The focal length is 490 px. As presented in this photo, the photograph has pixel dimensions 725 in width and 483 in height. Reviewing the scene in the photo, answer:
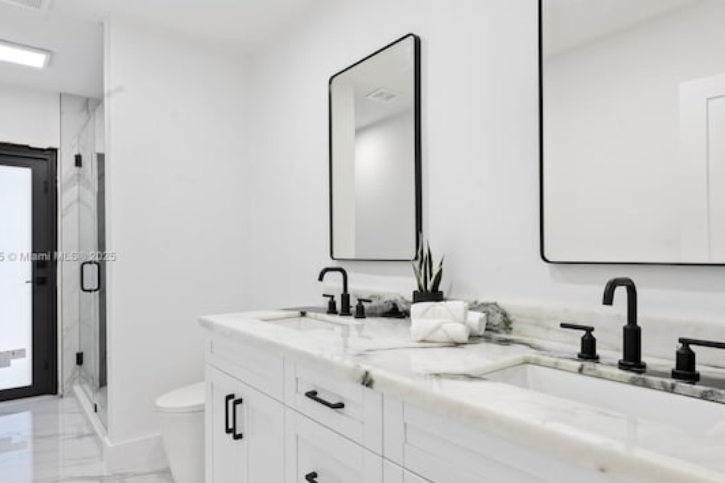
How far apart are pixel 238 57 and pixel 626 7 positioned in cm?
236

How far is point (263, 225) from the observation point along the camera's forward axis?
9.80 feet

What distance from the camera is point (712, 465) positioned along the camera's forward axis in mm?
576

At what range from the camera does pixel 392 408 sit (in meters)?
1.02

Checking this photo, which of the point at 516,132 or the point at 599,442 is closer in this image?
the point at 599,442

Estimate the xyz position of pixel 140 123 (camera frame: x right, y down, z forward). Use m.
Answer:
(-1.19, -0.64, 2.70)

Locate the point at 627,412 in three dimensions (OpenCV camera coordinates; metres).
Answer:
(0.58, 0.37, 1.04)

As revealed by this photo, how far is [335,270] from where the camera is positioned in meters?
2.05

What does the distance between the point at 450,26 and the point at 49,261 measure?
11.7 ft

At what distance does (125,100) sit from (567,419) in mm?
2677

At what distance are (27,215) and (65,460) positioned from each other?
2.01 meters

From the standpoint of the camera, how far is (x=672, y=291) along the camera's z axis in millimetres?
1196

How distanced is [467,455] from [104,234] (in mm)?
2560

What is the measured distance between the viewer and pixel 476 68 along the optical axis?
171 centimetres

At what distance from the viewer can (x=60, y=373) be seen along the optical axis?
3.89m

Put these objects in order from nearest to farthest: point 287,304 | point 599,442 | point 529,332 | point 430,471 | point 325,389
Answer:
1. point 599,442
2. point 430,471
3. point 325,389
4. point 529,332
5. point 287,304

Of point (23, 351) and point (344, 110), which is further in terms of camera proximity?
point (23, 351)

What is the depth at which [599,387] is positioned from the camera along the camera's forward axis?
1.10 meters

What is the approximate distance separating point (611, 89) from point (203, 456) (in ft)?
7.53

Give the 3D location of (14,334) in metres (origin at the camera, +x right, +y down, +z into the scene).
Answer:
(-2.63, 0.70, 3.77)

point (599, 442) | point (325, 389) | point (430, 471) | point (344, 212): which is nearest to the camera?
point (599, 442)

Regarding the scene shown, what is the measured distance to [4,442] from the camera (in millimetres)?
2940

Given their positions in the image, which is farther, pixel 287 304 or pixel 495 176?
pixel 287 304
